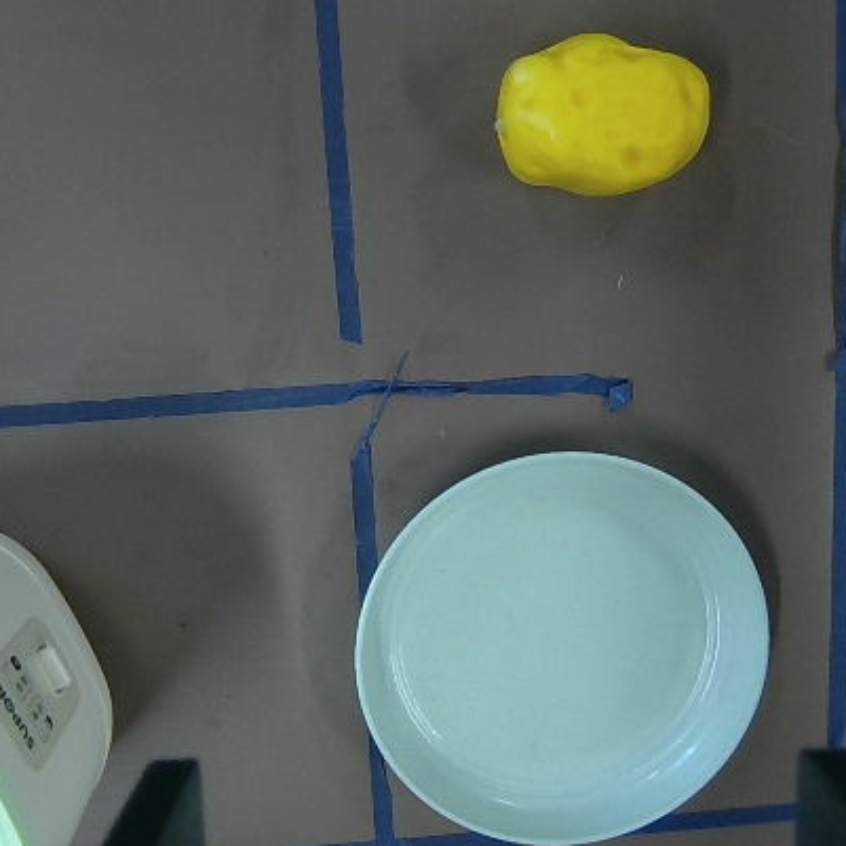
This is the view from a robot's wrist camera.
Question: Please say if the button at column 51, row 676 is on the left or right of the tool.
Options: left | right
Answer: left

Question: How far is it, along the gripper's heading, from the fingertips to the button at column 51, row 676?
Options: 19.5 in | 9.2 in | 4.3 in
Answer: 9.2 in

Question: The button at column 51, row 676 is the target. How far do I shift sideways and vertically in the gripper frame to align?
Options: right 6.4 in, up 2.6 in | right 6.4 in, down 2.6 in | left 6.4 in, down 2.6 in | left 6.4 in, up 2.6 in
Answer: left 6.4 in, down 2.6 in

